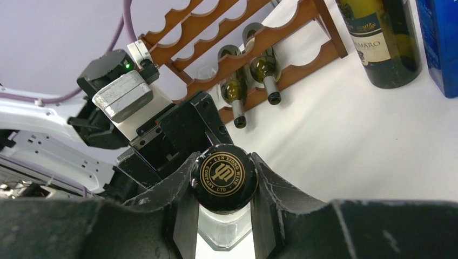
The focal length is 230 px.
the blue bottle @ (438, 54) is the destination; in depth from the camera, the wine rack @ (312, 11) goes closer
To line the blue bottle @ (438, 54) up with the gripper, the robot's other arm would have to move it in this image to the left.
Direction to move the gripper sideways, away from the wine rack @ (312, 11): left.
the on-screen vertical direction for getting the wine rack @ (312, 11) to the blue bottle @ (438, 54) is down
